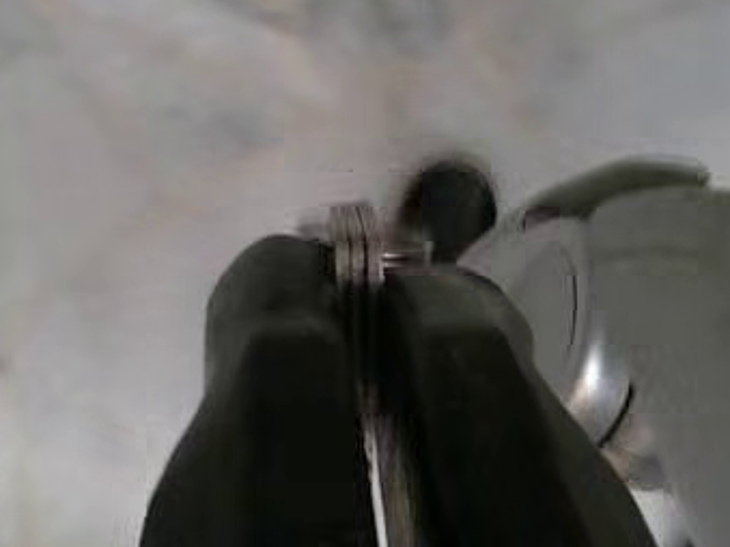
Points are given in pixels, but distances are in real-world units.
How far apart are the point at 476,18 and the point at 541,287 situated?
0.374m

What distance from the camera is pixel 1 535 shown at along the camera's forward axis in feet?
2.237

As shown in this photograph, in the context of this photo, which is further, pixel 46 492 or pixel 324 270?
pixel 46 492

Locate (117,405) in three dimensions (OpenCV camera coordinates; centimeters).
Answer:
(-19.1, 10.1, 66.2)

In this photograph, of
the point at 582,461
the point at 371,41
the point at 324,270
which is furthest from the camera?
the point at 371,41

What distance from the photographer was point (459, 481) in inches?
2.50

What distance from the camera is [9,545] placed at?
683 millimetres

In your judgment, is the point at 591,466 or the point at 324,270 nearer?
the point at 591,466

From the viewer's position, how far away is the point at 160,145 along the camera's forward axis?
0.631m

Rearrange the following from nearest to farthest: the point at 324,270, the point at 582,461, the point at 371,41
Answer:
the point at 582,461 < the point at 324,270 < the point at 371,41

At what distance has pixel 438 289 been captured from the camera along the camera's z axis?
3.31 inches

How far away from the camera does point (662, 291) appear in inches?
9.22

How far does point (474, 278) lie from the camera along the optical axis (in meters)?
0.089

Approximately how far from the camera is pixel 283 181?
25.05 inches

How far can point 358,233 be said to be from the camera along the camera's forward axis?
0.096 metres

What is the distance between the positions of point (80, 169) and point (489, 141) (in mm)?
302

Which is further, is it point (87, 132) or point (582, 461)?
point (87, 132)

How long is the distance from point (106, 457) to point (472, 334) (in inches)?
25.45

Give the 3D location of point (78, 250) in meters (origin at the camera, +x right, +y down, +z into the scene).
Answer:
(-0.217, -0.018, 0.643)

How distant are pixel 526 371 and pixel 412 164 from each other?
0.574 m

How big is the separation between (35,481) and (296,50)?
389mm

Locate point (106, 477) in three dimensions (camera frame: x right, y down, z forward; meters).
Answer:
(-0.203, 0.158, 0.673)

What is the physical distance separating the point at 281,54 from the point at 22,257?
248 mm
